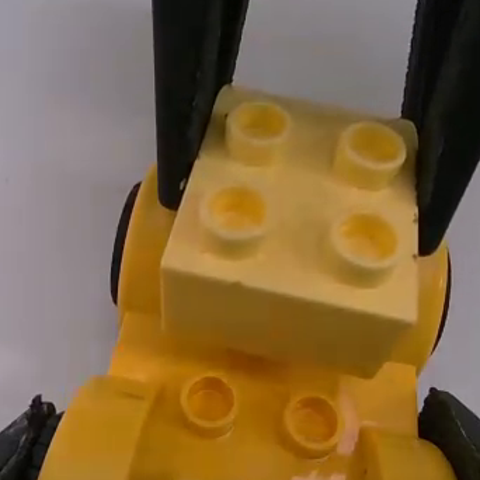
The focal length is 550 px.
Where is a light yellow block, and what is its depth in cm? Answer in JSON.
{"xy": [291, 256], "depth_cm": 7.4}
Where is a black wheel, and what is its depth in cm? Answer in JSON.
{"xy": [120, 246], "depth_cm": 10.5}
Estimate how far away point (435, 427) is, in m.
0.085
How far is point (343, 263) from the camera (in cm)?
7.2
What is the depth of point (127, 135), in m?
0.150
